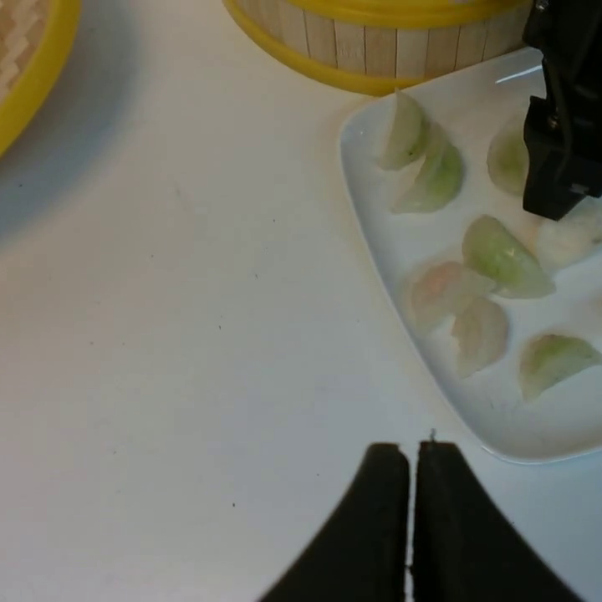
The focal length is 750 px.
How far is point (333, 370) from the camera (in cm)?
39.8
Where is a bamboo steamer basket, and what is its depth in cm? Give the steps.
Location: (370, 47)
Edge pixels: (261, 47), (519, 47)
Size in the image = 519 − 261 = 258 px
Physical size ≈ 15.8 cm
Depth = focal length × physical size / size in the image = 750 × 15.8 / 258 = 45.9 cm
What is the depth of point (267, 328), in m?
0.41
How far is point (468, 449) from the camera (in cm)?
38.4
